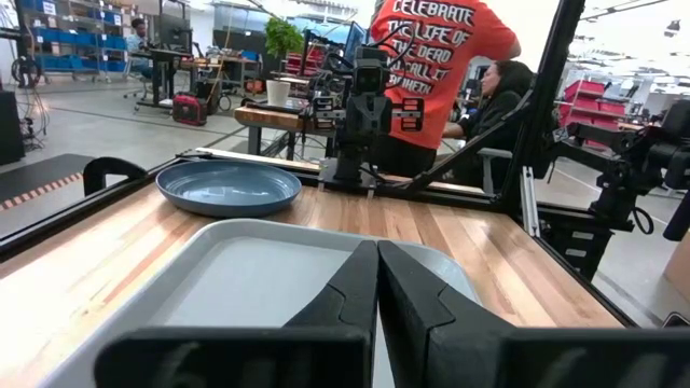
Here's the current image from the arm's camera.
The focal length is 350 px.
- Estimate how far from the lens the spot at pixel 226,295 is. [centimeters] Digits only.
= 38
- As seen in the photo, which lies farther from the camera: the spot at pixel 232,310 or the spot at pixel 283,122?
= spot at pixel 283,122
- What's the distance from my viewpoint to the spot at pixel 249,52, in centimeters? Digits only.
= 526
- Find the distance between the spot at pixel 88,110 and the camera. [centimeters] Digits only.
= 460
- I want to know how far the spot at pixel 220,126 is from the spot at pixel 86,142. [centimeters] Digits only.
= 172
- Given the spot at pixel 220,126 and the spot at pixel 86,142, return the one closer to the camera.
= spot at pixel 86,142
